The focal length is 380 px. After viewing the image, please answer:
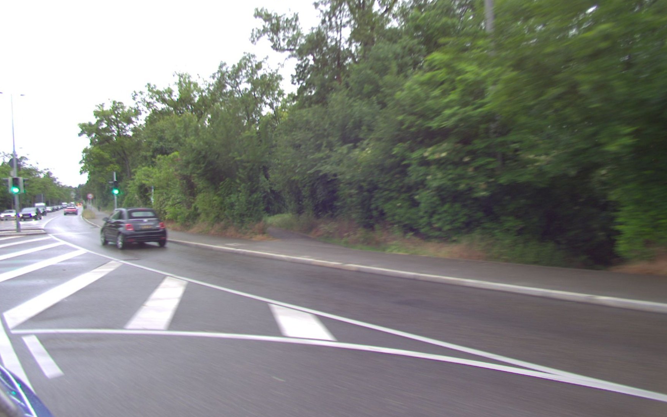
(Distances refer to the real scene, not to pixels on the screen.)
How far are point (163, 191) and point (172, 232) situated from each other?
57.5 feet

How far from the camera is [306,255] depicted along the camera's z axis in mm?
10917

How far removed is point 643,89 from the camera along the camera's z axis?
7145mm

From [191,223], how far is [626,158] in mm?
19713

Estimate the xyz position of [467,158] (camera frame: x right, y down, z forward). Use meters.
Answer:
(3.98, -1.45, 11.46)

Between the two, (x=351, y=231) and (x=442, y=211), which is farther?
(x=351, y=231)

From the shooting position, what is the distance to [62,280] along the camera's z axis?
7.85 metres

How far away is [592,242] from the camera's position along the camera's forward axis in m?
12.5

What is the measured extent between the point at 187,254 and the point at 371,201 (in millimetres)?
6849

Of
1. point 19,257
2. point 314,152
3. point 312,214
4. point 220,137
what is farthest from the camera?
point 312,214

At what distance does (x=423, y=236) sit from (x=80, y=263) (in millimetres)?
10339

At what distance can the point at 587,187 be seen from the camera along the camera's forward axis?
11501 millimetres

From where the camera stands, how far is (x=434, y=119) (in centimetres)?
1357

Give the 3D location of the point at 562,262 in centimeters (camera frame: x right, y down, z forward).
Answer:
(658, 150, 1116)

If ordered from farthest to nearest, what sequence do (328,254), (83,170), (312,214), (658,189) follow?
(83,170) → (312,214) → (328,254) → (658,189)

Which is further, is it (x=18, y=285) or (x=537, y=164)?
(x=537, y=164)

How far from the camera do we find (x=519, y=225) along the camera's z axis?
11808 millimetres

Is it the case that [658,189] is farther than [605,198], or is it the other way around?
[605,198]

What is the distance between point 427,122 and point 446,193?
2.33 metres

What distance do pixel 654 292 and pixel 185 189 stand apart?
21.7 metres

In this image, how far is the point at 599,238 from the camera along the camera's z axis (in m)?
12.5

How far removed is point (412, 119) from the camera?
12209mm

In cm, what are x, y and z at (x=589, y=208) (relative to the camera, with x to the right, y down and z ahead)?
(785, -2, 1193)
